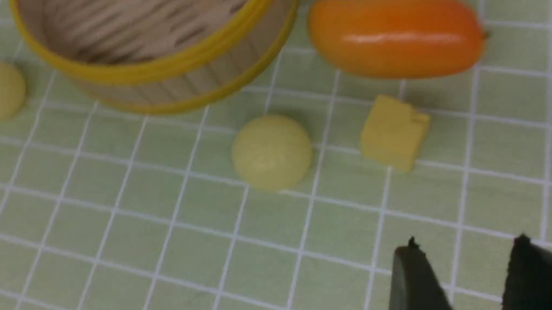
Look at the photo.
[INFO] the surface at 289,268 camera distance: 12.9 in
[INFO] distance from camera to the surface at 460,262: 12.1 in
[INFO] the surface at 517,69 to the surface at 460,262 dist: 5.6 in
